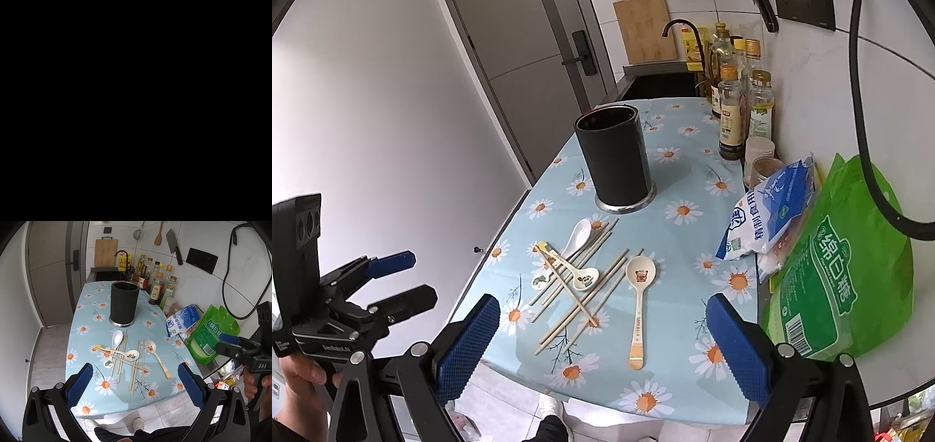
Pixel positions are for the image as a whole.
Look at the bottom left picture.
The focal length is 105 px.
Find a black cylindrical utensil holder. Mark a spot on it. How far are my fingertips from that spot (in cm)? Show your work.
Where the fingertips would meet: at (136, 362), depth ≈ 13.1 cm
Black cylindrical utensil holder: at (124, 304), depth ≈ 36.6 cm
Forward = object depth - fingertip depth = 36.6 - 13.1 = 23.5 cm
Right of the fingertips ≈ -4.4 cm
Down from the fingertips ≈ -14.4 cm
Total distance = √(forward² + right² + down²) = √(23.5² + (-4.4)² + (-14.4)²) = 27.9 cm
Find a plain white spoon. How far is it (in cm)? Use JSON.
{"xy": [117, 339], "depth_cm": 37.0}
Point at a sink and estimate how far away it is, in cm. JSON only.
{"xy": [108, 275], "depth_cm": 107.6}
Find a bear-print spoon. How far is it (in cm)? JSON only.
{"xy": [157, 355], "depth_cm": 35.5}
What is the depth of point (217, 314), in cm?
28.5
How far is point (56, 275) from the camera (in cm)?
88.5
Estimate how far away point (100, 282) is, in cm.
75.9
